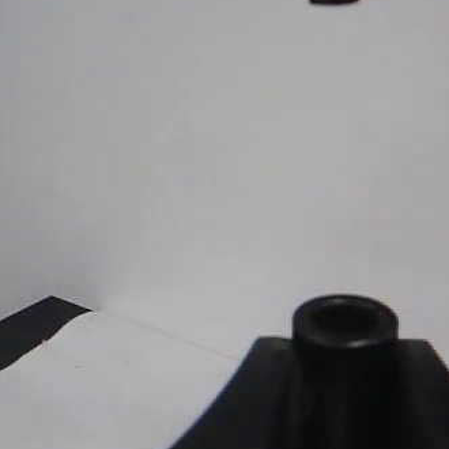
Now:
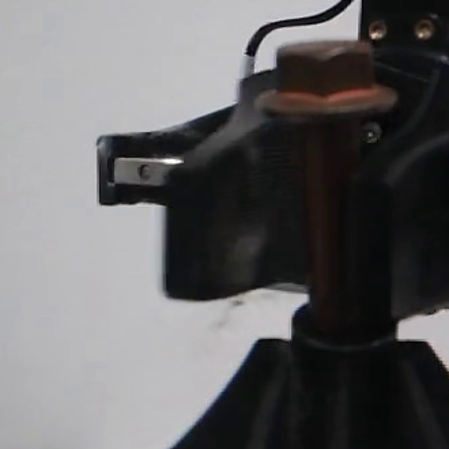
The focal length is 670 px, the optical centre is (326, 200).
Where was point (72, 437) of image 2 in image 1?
[91, 260]
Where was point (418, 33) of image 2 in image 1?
moved
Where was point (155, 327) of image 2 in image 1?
[179, 160]
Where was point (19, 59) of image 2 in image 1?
out of view
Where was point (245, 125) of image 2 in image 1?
moved
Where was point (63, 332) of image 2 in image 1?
[85, 156]
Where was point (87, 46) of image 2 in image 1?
out of view
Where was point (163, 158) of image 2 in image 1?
moved
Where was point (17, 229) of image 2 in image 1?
[40, 43]
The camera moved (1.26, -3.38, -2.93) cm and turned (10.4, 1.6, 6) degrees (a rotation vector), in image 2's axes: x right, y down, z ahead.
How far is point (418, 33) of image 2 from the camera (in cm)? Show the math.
Match in image 1: it moved, so can't triangulate
Depth: about 17.0 cm
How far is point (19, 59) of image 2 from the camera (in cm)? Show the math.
Match in image 1: out of view, so can't triangulate
Depth: about 70.2 cm
